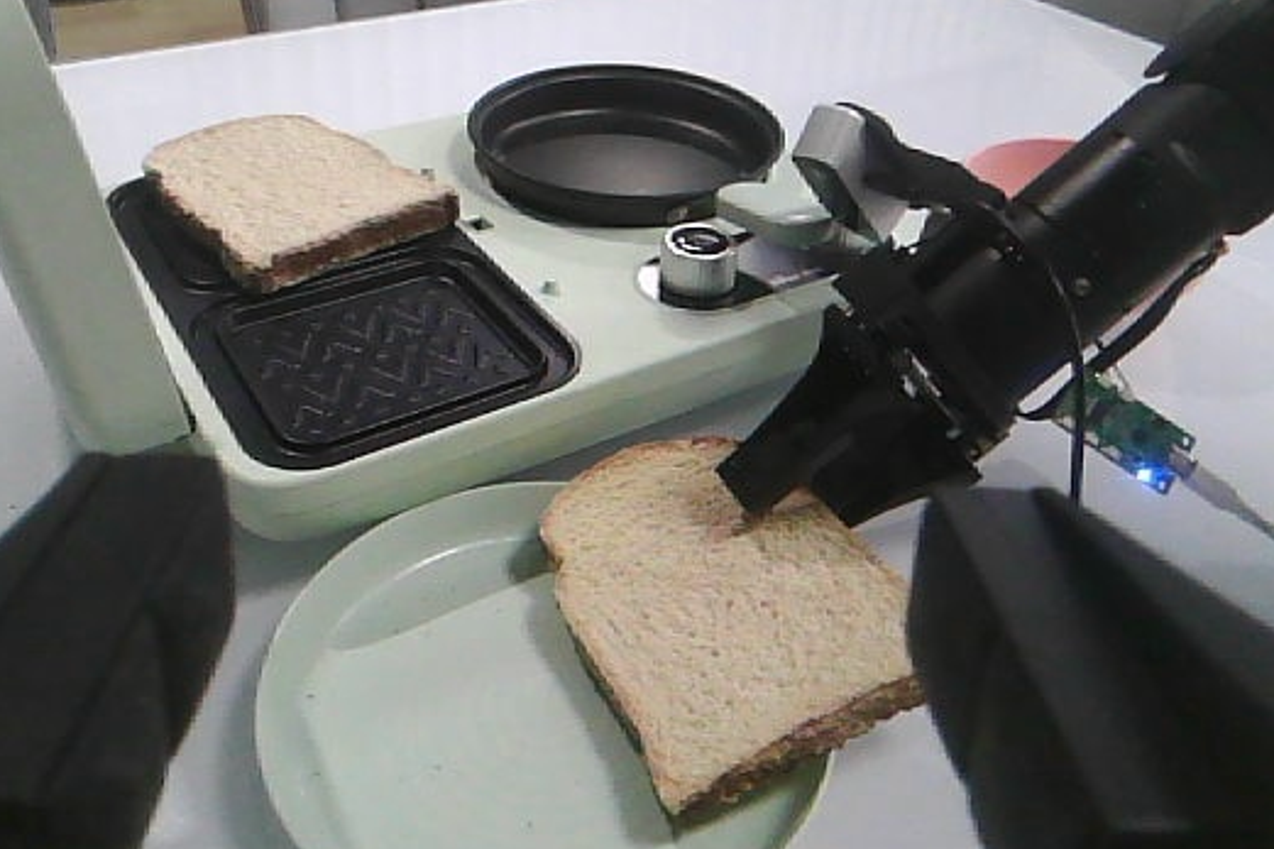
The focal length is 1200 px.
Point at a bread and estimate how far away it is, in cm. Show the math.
Pixel: (747, 644)
Edge pixels: (593, 670), (853, 533)
Apparent span = sqrt((853 - 593)**2 + (670 - 533)**2) = 294 px
Physical span ~ 10.4 cm
Depth = focal length * physical span / apparent span = 1200 * 10.4 / 294 = 42.4 cm
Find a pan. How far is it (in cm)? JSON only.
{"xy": [588, 143], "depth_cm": 65.9}
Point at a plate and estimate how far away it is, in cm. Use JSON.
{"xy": [453, 771], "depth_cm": 37.5}
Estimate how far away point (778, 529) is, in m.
0.429
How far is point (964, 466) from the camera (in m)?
0.421
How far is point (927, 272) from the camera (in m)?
0.406
